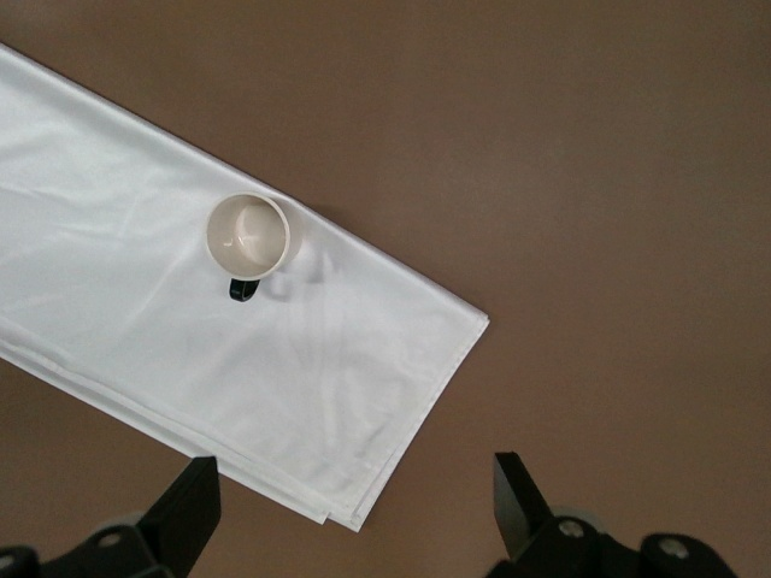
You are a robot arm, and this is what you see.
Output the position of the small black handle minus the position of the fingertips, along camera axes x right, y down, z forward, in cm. [-15.4, -6.1, 36.4]
